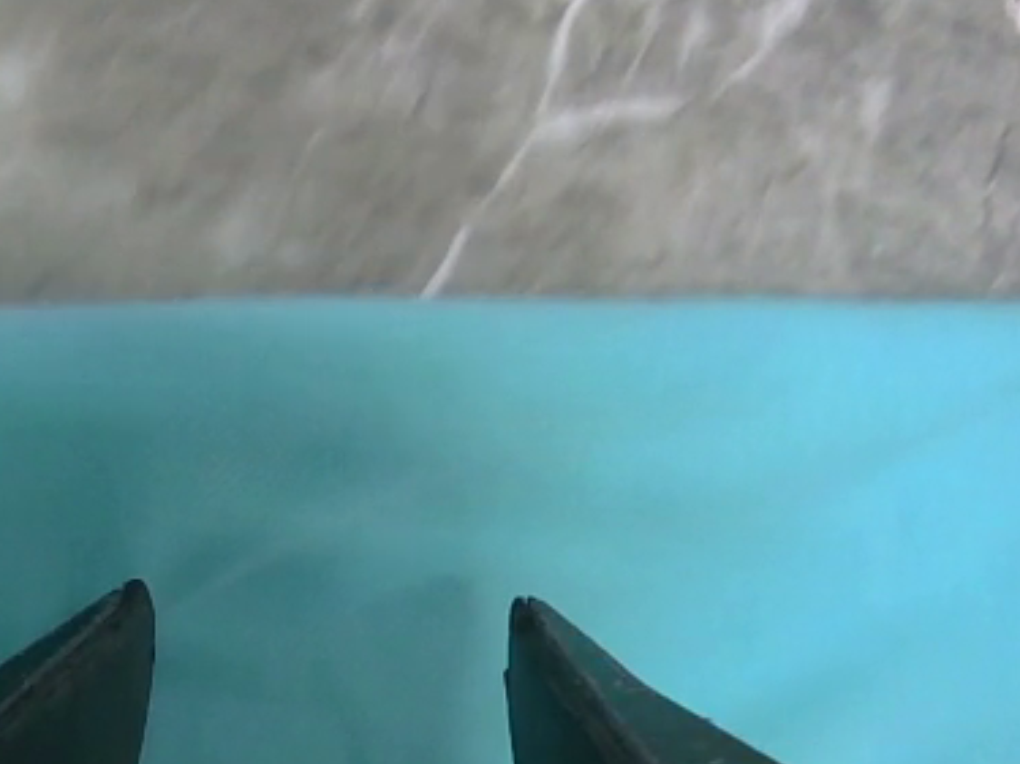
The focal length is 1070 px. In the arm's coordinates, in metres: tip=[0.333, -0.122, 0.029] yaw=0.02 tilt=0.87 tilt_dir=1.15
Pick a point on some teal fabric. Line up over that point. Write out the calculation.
Teal fabric: pixel (926, 545)
Spot straight below the gripper: (278, 591)
Error right in the image ~ 0.146 m
Error up in the image ~ -0.002 m
Image right, in the arm's axes = (cos(yaw), sin(yaw)) = (cos(0.02), sin(0.02)) = (1.000, 0.020)
Image up, in the arm's axes = (-sin(yaw), cos(yaw)) = (-0.020, 1.000)
Move = error right * image right + error up * image up = 0.146 * (1.000, 0.020) + (-0.002) * (-0.020, 1.000) = (0.146, 0.001) m
New position = tip + move = (0.333, -0.122) + (0.146, 0.001) = (0.479, -0.121) m
Length of the move = sqrt(0.146**2 + 0.001**2) = 0.146 m
Lined up before moving (within 0.02 m)? 0.146 >= 0.02, so no
